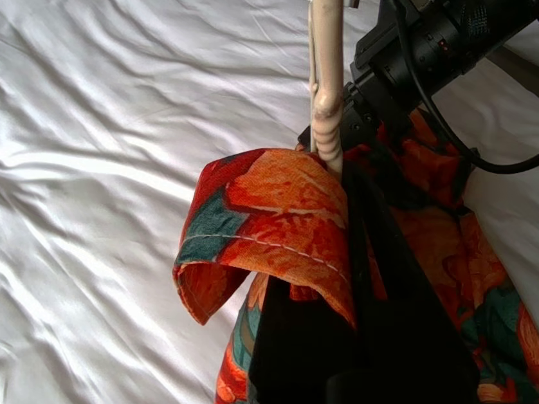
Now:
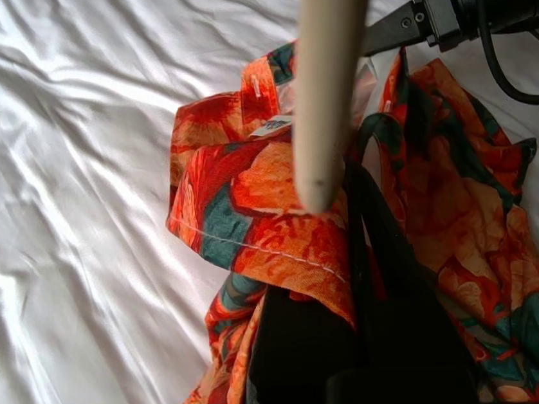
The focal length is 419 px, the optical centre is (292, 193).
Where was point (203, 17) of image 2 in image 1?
[144, 80]
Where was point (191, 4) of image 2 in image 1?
[131, 70]
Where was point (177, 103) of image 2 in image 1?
[130, 167]
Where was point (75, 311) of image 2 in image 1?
[57, 388]
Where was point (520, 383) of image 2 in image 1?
[491, 379]
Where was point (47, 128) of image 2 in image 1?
[7, 214]
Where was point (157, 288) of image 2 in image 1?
[133, 349]
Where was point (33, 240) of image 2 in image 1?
[7, 325]
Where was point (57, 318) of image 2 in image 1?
[40, 398]
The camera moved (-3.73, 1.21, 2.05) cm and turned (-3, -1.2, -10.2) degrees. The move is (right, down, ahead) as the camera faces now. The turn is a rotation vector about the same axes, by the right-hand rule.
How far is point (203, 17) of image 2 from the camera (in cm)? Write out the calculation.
Same point in image 1: (144, 80)
Lens distortion: small
Corrected for the turn = (144, 80) rotated by (3, 1.2, 10.2) degrees = (176, 33)
Parallax in x = 176 − 203 = -27 px
Pixels from centre = 176 − 292 = -116 px
Depth = (focal length × move right − pixels from centre × move ahead) / parallax = (419 × (-3.73) − (-116) × 2.05) / (-27) = (-1562.87 − (-237.8)) / (-27) = -1325.07 / (-27) = 49.1 cm
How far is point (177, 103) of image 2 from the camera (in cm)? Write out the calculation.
Same point in image 1: (130, 167)
Lens distortion: small
Corrected for the turn = (130, 167) rotated by (3, 1.2, 10.2) degrees = (148, 118)
Parallax in x = 148 − 177 = -29 px
Pixels from centre = 148 − 292 = -144 px
Depth = (focal length × move right − pixels from centre × move ahead) / parallax = (419 × (-3.73) − (-144) × 2.05) / (-29) = (-1562.87 − (-295.2)) / (-29) = -1267.67 / (-29) = 43.7 cm
